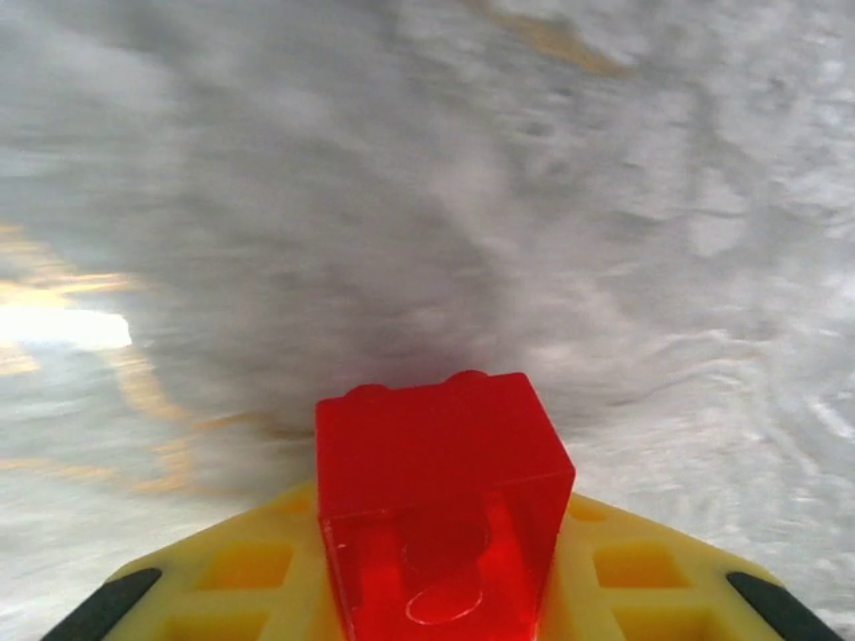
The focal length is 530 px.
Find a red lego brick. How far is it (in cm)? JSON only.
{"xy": [446, 477], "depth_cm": 6.6}
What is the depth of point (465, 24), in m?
0.067
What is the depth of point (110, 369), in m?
0.076
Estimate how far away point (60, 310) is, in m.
0.070
